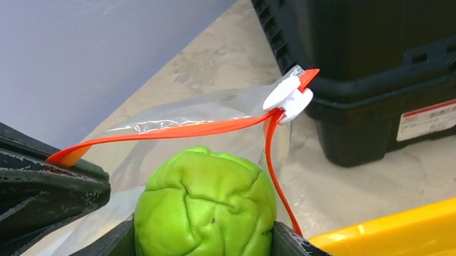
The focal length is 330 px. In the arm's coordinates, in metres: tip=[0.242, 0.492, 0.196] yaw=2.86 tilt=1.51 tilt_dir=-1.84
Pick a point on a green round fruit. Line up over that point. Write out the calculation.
Green round fruit: at (206, 224)
Going straight down, the gripper lands at: (204, 230)
Error right in the picture ≈ 0.008 m
Error up in the picture ≈ -0.010 m
Picture right, in the arm's axes = (cos(yaw), sin(yaw)) = (cos(2.86), sin(2.86)) = (-0.961, 0.278)
Picture up, in the arm's axes = (-sin(yaw), cos(yaw)) = (-0.278, -0.961)
Move = error right * picture right + error up * picture up = 0.008 * (-0.961, 0.278) + (-0.010) * (-0.278, -0.961) = (-0.005, 0.012) m
New position = tip + move = (0.242, 0.492) + (-0.005, 0.012) = (0.237, 0.504) m
Length of the move = sqrt((-0.005)^2 + 0.012^2) = 0.013 m
Lined up to begin with (within 0.02 m)? 0.013 < 0.02, so yes
